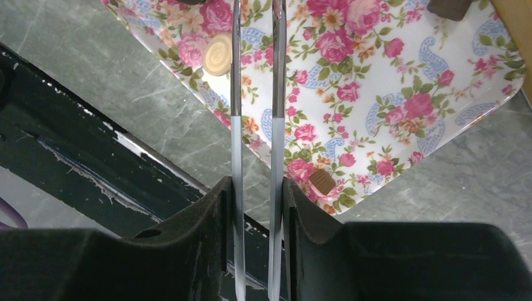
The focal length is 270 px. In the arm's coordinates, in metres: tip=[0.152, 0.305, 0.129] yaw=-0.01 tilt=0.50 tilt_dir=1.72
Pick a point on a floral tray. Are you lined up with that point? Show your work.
Floral tray: at (399, 73)
Where the gripper would land: (276, 123)
Offset right in the picture ~ 0.106 m
Offset up in the picture ~ 0.046 m
Picture right, in the arm's axes = (cos(yaw), sin(yaw)) = (cos(-0.01), sin(-0.01)) = (1.000, -0.010)
Picture up, in the arm's axes = (-sin(yaw), cos(yaw)) = (0.010, 1.000)
Move = offset right * picture right + offset up * picture up = 0.106 * (1.000, -0.010) + 0.046 * (0.010, 1.000) = (0.106, 0.045) m
Goal = tip + move = (0.152, 0.305) + (0.106, 0.045) = (0.258, 0.350) m
Distance to move = sqrt(0.106**2 + 0.045**2) = 0.115 m
Lined up (within 0.02 m)? 0.115 >= 0.02, so no
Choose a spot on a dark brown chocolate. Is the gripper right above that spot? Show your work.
Dark brown chocolate: at (451, 14)
Where the gripper would land: (276, 123)
Offset right in the picture ~ 0.130 m
Offset up in the picture ~ 0.091 m
Picture right, in the arm's axes = (cos(yaw), sin(yaw)) = (cos(-0.01), sin(-0.01)) = (1.000, -0.010)
Picture up, in the arm's axes = (-sin(yaw), cos(yaw)) = (0.010, 1.000)
Move = offset right * picture right + offset up * picture up = 0.130 * (1.000, -0.010) + 0.091 * (0.010, 1.000) = (0.131, 0.090) m
Goal = tip + move = (0.152, 0.305) + (0.131, 0.090) = (0.283, 0.395) m
Distance to move = sqrt(0.131**2 + 0.090**2) = 0.159 m
Lined up (within 0.02 m)? 0.159 >= 0.02, so no
